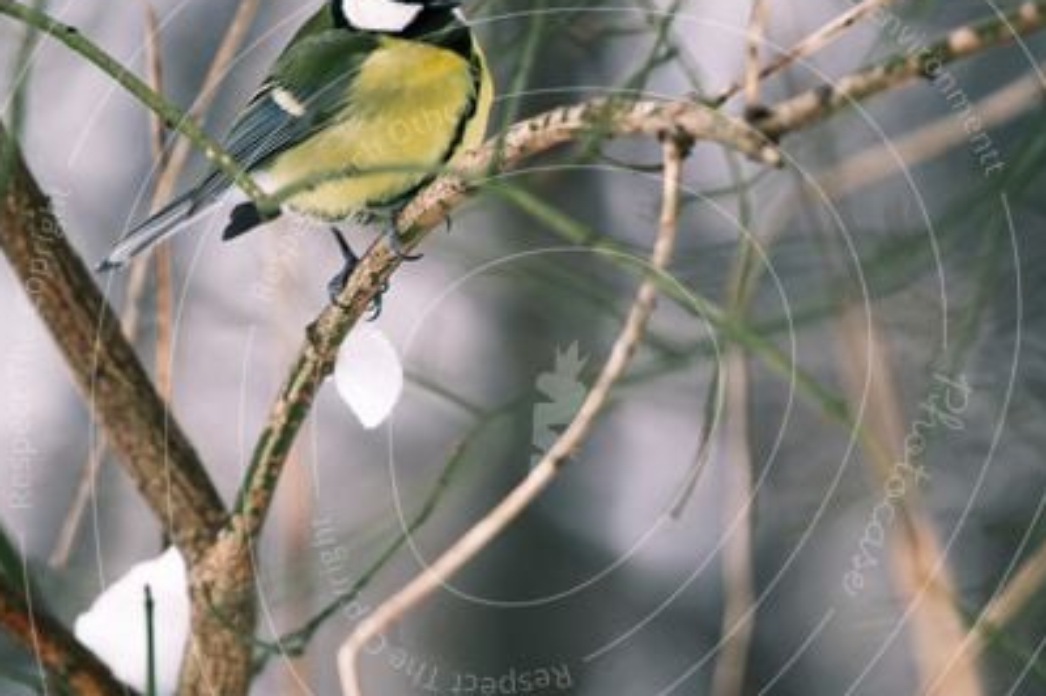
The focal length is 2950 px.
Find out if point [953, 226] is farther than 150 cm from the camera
No.
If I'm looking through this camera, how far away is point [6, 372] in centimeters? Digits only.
85.0
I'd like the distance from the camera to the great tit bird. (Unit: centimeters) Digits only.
81.1
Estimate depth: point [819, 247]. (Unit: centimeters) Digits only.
90.0
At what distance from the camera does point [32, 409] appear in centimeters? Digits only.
85.8
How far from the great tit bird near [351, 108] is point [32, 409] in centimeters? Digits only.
13.4
